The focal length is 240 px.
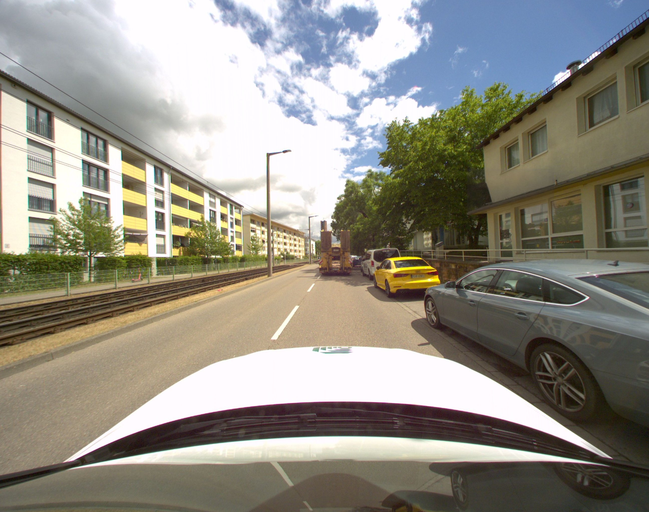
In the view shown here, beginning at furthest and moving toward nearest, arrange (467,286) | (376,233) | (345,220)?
(345,220) → (376,233) → (467,286)

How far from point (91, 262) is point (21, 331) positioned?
19750 mm

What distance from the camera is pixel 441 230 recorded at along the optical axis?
25.1 meters

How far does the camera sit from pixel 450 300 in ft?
13.9

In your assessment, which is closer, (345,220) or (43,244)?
(43,244)

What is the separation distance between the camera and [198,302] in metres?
7.82

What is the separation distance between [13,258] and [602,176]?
26.5 m

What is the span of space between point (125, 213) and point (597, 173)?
36.4m

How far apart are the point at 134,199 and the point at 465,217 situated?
32218mm

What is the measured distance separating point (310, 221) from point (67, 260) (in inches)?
1425

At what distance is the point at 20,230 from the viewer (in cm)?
1628

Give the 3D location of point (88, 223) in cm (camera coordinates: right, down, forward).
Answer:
(-1756, -223, 1770)

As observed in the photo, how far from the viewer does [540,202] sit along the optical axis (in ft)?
31.9

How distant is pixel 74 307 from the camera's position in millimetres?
9003

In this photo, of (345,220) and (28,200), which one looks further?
(345,220)

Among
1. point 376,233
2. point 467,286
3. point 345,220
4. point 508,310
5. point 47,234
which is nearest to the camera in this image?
point 508,310

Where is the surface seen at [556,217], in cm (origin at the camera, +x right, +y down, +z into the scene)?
(844, -135, 900)

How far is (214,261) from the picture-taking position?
1501 inches

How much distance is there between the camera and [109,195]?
22894mm

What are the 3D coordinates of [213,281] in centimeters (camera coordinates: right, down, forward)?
(-795, 185, 1678)

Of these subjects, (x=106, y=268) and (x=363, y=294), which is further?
(x=106, y=268)

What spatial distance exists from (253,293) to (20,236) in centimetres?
1882

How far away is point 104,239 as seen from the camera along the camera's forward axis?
743 inches
